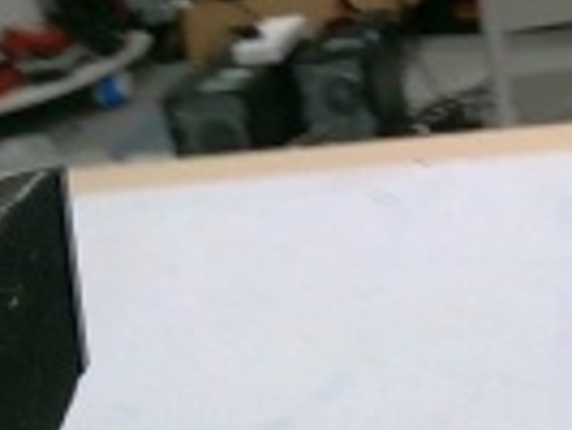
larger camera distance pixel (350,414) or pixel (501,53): pixel (501,53)
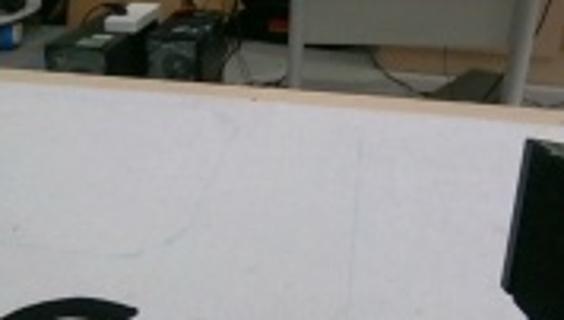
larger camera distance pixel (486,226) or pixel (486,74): pixel (486,74)
